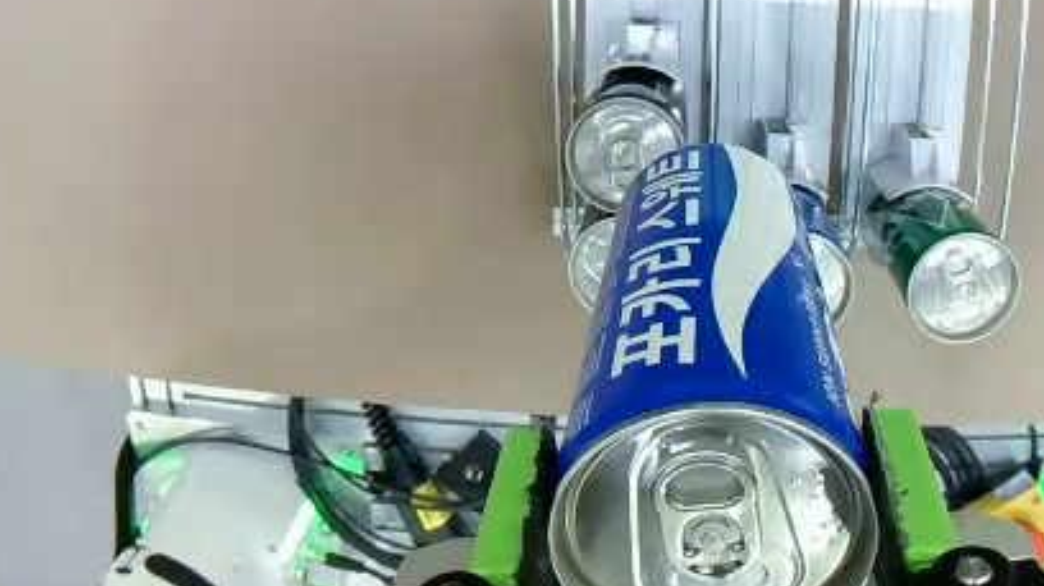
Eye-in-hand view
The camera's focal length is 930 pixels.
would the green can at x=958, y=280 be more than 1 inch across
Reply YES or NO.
YES.

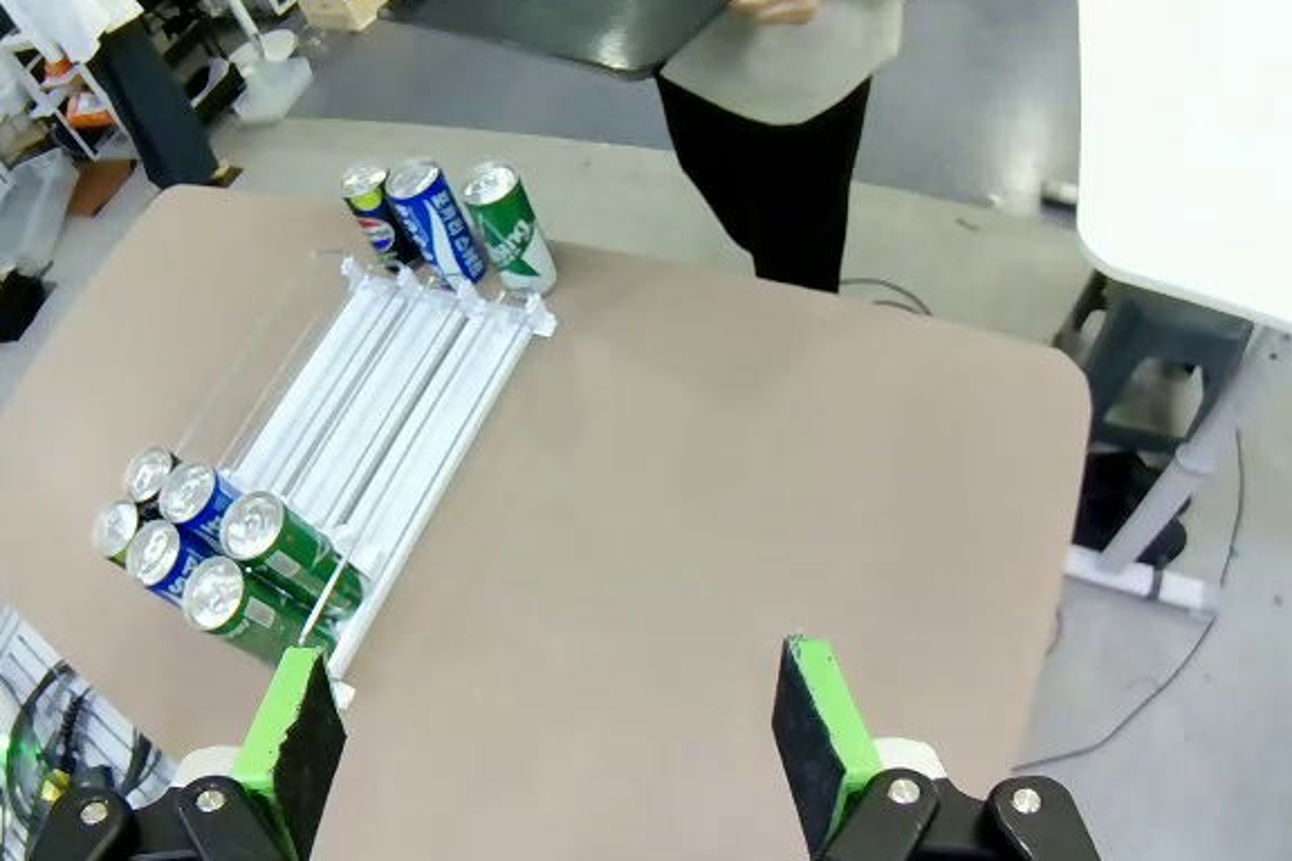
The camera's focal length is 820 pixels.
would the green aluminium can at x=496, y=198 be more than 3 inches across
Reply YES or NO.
NO.

